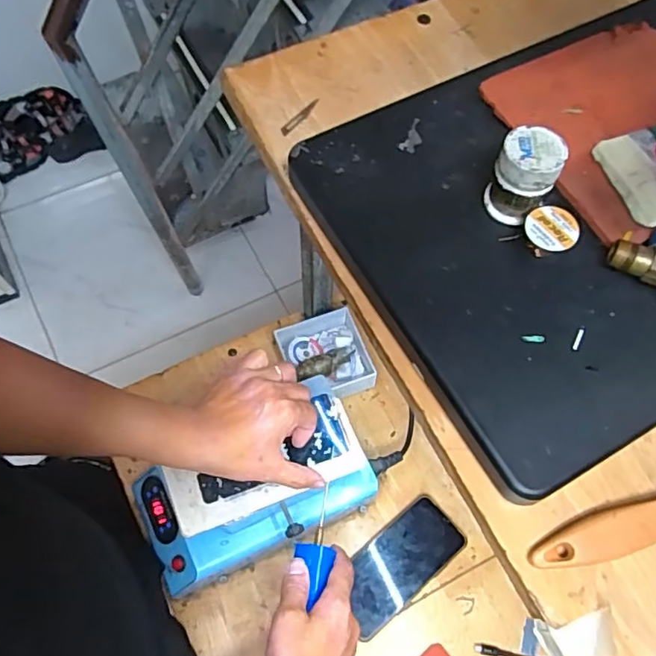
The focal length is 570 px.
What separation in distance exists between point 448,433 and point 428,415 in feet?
0.050

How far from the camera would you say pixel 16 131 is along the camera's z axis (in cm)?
175.6

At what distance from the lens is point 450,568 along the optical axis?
2.085 ft

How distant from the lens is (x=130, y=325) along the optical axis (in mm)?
1532

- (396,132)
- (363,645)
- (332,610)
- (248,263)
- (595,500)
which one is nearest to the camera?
(595,500)

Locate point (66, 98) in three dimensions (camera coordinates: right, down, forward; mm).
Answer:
(-764, -669, 1789)

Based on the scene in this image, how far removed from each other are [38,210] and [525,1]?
5.219ft

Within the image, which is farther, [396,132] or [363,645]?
[363,645]

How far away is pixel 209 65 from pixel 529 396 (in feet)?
4.325

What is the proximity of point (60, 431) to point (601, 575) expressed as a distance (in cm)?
36.4

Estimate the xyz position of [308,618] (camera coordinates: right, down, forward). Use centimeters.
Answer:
(-1.5, 23.2, 43.9)

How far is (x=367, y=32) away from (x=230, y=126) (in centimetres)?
96.0

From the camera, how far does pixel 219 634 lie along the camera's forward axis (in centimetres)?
60.7

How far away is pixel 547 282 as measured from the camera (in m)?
0.325

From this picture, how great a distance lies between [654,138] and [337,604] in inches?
16.21

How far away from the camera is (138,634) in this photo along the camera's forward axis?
409mm

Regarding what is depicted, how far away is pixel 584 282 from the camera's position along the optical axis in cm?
32.4

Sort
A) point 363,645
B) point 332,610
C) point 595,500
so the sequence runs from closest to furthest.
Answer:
point 595,500
point 332,610
point 363,645

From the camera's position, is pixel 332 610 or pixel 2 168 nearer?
pixel 332 610

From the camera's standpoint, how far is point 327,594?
1.541 ft

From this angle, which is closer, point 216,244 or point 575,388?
point 575,388

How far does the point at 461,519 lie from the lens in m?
0.664

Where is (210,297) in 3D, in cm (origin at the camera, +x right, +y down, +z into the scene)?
(-32.3, -8.2, 162.1)
